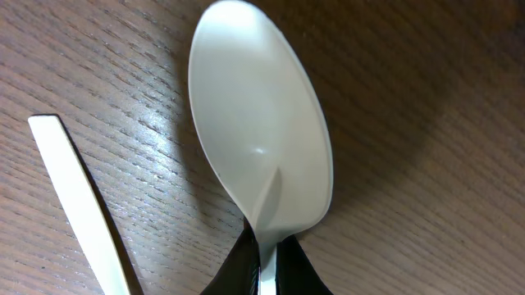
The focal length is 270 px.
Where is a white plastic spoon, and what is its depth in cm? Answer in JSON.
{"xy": [259, 119], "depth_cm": 7.0}
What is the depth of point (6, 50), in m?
0.07
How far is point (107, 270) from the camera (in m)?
0.10
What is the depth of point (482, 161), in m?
0.08
